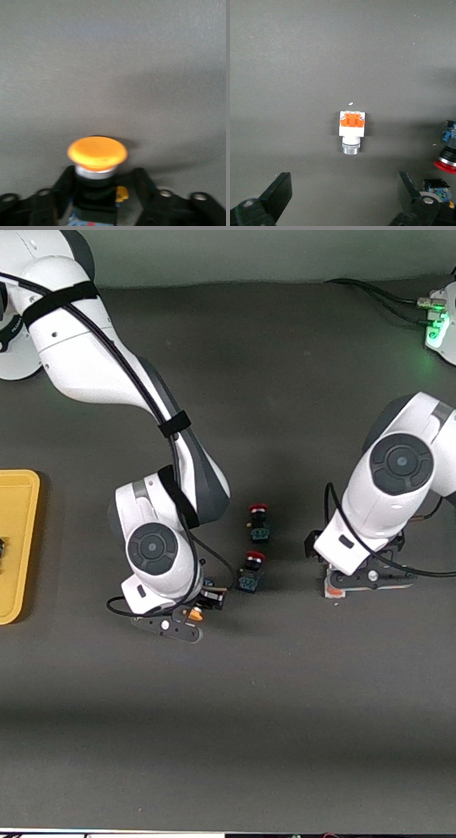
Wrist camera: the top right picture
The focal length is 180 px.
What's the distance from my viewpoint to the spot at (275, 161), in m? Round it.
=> Approx. 0.31 m.
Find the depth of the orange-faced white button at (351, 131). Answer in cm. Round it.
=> Approx. 27 cm.
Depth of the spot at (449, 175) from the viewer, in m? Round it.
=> Approx. 0.29 m.
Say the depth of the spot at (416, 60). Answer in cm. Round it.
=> Approx. 27 cm.
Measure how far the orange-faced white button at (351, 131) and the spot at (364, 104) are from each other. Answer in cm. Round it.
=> Approx. 5 cm.
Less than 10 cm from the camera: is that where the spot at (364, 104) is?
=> No.
